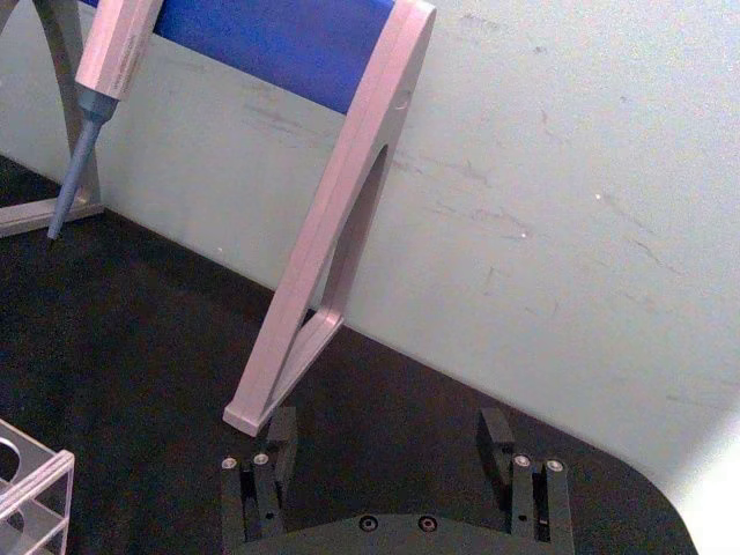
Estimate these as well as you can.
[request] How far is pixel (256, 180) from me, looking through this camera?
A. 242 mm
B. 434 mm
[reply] B
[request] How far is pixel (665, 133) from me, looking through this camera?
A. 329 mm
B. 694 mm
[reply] A
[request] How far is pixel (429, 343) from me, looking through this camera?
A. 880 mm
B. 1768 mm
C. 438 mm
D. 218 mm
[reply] C
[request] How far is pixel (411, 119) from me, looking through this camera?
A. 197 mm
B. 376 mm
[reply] B
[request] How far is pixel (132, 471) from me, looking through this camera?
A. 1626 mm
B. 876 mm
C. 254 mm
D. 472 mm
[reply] C
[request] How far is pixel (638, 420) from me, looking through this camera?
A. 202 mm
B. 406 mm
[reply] B
